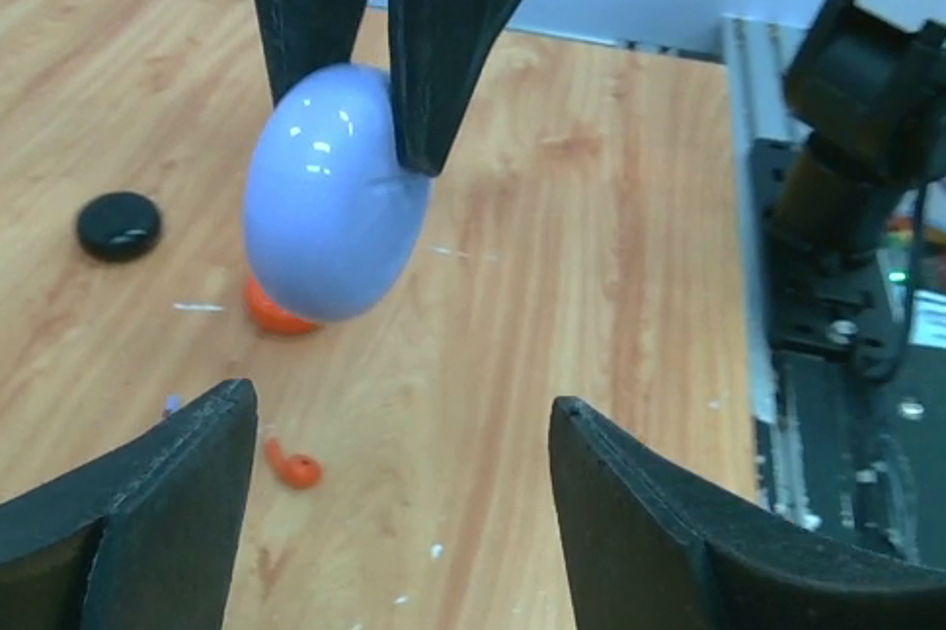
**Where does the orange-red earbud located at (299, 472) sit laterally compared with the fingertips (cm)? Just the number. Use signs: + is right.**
-4.6

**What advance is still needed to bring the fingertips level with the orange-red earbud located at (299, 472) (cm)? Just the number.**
7.9

